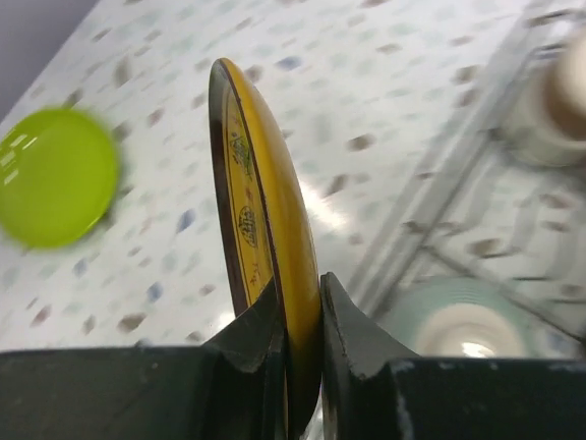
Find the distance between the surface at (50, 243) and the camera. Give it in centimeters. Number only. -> 40
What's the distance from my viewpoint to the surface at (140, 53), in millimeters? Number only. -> 435
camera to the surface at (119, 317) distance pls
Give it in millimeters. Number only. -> 383
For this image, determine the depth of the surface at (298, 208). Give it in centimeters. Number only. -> 11
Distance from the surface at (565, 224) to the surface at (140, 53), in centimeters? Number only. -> 44
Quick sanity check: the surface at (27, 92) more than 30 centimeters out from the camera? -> yes
